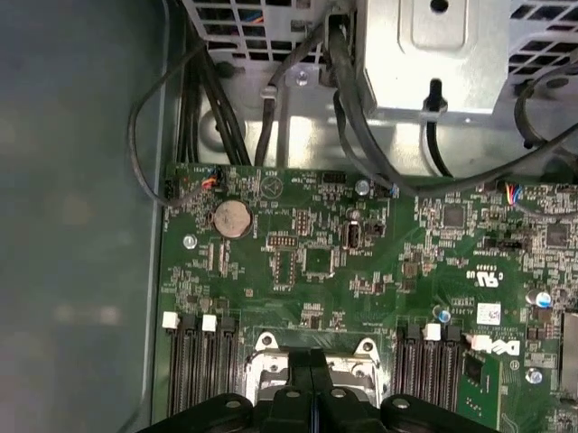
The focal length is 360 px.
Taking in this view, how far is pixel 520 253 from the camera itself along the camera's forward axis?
0.198m

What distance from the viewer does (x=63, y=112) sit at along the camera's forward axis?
117mm

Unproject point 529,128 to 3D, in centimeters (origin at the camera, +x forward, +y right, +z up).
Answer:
(18.5, 12.6, 4.8)

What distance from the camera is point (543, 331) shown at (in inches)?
7.68

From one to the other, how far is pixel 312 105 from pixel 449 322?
147 millimetres

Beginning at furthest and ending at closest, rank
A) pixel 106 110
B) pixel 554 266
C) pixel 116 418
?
pixel 554 266
pixel 116 418
pixel 106 110

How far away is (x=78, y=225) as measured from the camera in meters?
0.128

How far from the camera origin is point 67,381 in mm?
126

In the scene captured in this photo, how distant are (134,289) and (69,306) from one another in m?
0.051

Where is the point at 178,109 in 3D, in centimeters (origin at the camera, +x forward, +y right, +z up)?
(21.5, -6.5, 6.7)

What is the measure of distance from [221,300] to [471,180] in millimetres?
151

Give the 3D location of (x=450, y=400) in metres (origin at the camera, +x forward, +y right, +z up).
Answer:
(0.192, 0.088, -0.098)

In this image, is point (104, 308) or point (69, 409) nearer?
point (69, 409)

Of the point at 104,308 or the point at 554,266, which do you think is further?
the point at 554,266

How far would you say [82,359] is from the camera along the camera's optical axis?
0.443ft

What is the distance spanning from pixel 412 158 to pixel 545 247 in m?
0.088

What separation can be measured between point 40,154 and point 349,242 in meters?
0.138

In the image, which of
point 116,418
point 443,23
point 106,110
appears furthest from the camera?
point 116,418

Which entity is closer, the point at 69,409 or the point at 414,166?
the point at 69,409

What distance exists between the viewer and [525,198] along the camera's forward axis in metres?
0.198

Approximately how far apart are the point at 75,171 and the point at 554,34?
212 millimetres

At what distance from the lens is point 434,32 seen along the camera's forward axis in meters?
0.118

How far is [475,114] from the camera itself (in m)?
0.120
